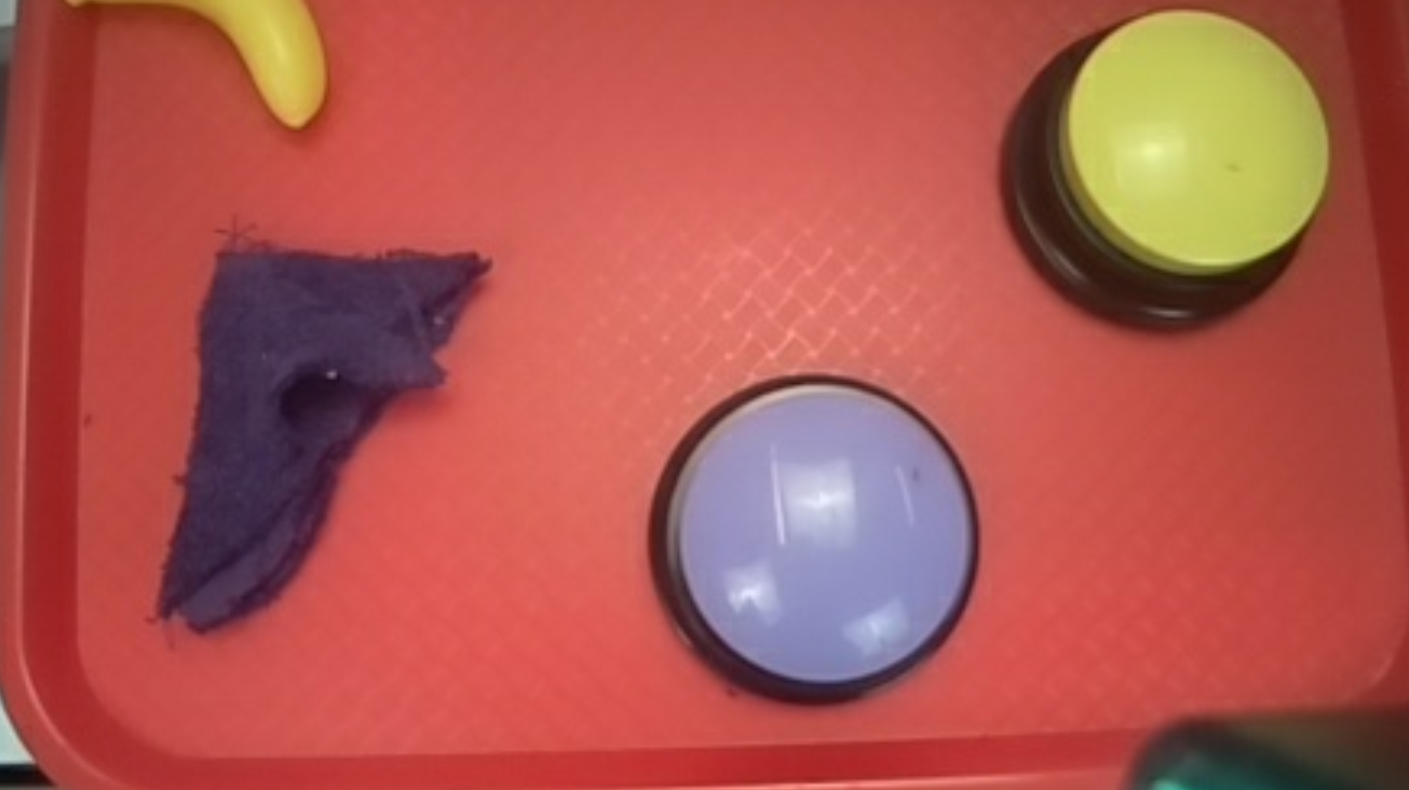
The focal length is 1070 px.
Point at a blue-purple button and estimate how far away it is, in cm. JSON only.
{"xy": [817, 535], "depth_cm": 26.3}
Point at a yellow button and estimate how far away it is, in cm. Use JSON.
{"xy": [1190, 144], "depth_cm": 26.9}
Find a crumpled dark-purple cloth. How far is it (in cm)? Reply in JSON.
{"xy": [280, 412], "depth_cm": 28.7}
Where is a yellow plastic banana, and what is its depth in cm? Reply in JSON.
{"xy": [218, 1], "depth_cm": 28.9}
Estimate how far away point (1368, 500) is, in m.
0.30
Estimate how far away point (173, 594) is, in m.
0.29
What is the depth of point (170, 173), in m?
0.30
